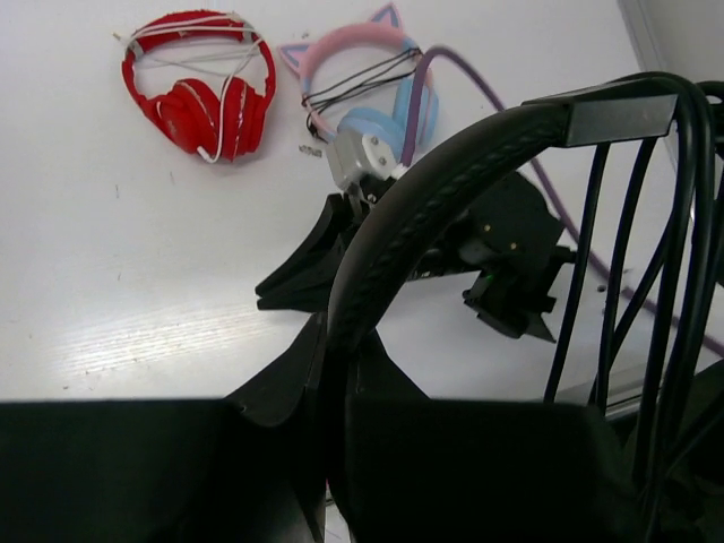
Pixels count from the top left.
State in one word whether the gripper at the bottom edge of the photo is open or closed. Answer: Closed
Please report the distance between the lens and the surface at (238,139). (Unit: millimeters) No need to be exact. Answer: around 499 millimeters
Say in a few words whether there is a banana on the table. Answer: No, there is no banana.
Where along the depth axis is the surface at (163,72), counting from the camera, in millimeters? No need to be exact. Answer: around 555 millimeters
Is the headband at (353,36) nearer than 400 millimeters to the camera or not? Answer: no
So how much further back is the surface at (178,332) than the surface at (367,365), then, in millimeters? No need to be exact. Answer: around 418 millimeters
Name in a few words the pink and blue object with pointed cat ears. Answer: Cat-ear headphones
